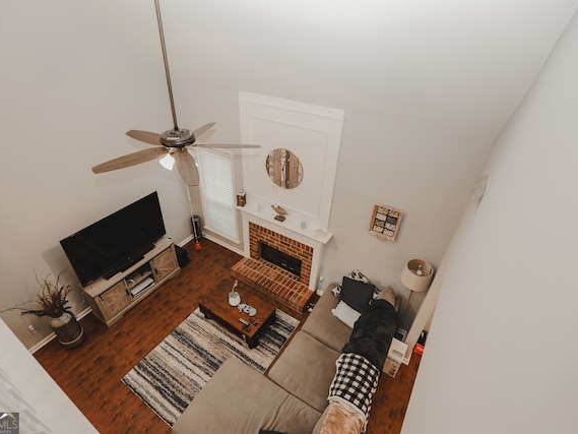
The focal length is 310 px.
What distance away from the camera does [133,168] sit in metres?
4.65

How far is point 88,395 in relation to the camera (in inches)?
148

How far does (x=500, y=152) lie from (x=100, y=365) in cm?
510

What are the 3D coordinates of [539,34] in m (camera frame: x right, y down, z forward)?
(1.44, -1.05, 1.81)

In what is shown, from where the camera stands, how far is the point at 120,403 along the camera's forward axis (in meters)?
3.73

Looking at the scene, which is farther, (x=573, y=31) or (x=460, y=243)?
(x=460, y=243)

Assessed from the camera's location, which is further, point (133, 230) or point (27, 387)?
point (133, 230)

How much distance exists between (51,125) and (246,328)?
354 centimetres

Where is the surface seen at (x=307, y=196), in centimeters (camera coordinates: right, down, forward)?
(26, -29, 444)

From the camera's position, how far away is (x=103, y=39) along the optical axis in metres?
3.76

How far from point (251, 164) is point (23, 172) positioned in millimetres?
2805

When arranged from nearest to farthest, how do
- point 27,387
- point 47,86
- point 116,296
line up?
point 27,387
point 47,86
point 116,296

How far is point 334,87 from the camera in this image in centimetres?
315

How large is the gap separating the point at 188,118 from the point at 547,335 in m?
5.13

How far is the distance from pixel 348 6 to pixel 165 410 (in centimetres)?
453

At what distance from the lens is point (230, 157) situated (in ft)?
16.0

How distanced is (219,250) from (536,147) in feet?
18.0

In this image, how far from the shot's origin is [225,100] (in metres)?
4.34

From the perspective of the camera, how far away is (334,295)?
15.1 ft

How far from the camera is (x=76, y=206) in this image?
13.5 ft

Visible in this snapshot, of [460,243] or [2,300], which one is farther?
[2,300]

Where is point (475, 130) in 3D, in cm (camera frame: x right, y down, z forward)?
(174, -81, 294)

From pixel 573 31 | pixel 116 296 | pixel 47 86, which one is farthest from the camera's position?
pixel 116 296
